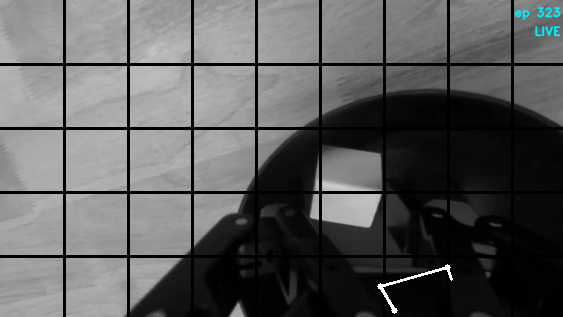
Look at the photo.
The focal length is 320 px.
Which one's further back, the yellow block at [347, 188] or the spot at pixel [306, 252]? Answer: the yellow block at [347, 188]
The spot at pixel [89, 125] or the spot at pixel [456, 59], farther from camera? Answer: the spot at pixel [89, 125]
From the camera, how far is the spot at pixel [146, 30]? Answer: ~21.6 cm
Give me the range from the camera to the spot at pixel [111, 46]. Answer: ~22.5 cm
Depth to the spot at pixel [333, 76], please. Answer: ~19.6 cm
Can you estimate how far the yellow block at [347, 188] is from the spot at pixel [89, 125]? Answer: ~20.4 cm
